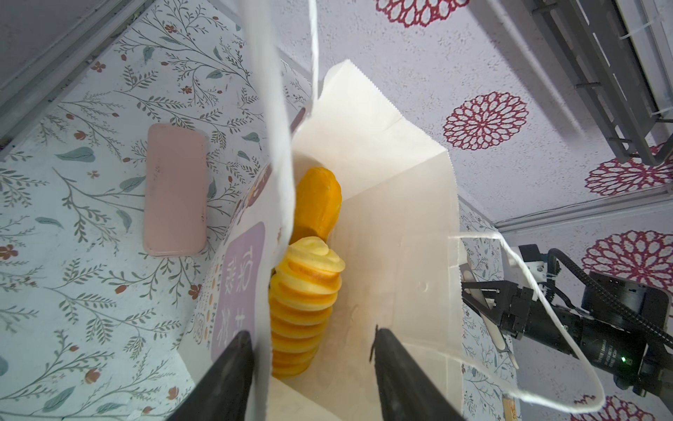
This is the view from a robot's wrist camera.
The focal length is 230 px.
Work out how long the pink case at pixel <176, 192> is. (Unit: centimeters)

16.2

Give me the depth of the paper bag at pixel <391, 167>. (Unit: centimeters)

22.2

